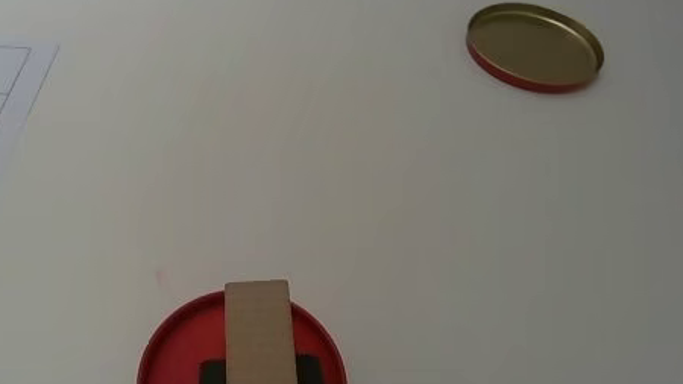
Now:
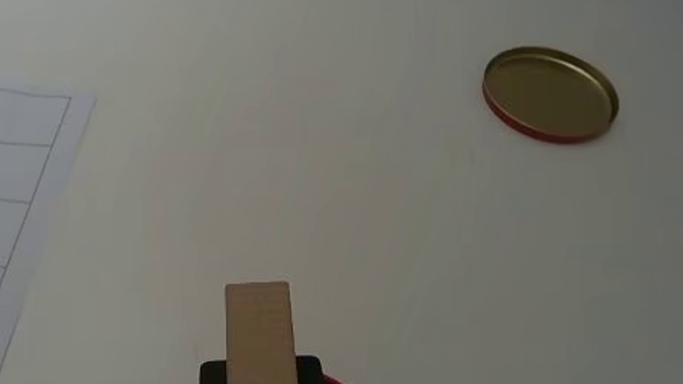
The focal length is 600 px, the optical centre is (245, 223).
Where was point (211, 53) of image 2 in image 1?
[181, 6]
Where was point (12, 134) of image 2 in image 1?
out of view
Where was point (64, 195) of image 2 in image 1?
[19, 139]
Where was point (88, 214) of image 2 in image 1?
[44, 158]
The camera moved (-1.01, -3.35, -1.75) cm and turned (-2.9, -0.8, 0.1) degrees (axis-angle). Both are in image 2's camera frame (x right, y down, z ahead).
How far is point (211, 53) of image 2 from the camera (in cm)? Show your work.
Match in image 1: (181, 6)
Lens distortion: small
With the camera's turn undone = (181, 6) rotated by (2.9, 0.8, -0.1) degrees = (188, -29)
Disparity in y = -29 - 53 = -82 px
Pixels from centre = -29 - 223 = -252 px
Depth = (focal length × move down - pixels from centre × move ahead) / disparity = (600 × (-3.35) - (-252) × (-1.75)) / (-82) = (-2010 - 441) / (-82) = -2451 / (-82) = 29.9 cm
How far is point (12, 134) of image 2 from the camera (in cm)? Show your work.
Match in image 1: out of view, so can't triangulate
Depth ≈ 27.2 cm
